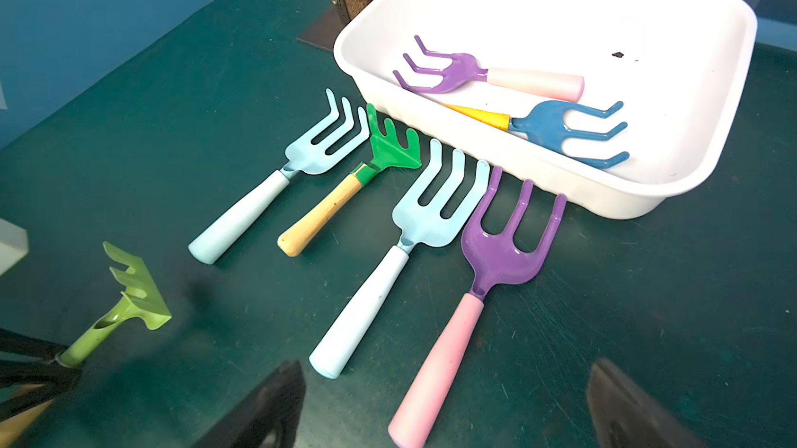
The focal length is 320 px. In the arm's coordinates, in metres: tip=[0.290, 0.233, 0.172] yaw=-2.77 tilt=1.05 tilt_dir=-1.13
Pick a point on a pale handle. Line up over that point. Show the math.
Pale handle: pixel (419, 409)
Where the gripper would land: (463, 416)
Error right in the image ~ -0.030 m
Error up in the image ~ 0.003 m
Image right, in the arm's axes = (cos(yaw), sin(yaw)) = (cos(-2.77), sin(-2.77)) = (-0.932, -0.363)
Image up, in the arm's axes = (-sin(yaw), cos(yaw)) = (0.363, -0.932)
Move = error right * image right + error up * image up = -0.030 * (-0.932, -0.363) + 0.003 * (0.363, -0.932) = (0.029, 0.008) m
New position = tip + move = (0.290, 0.233) + (0.029, 0.008) = (0.319, 0.241) m
Distance to move = sqrt(0.029**2 + 0.008**2) = 0.030 m
Lined up before the move (within 0.02 m)? 0.030 >= 0.02, so no
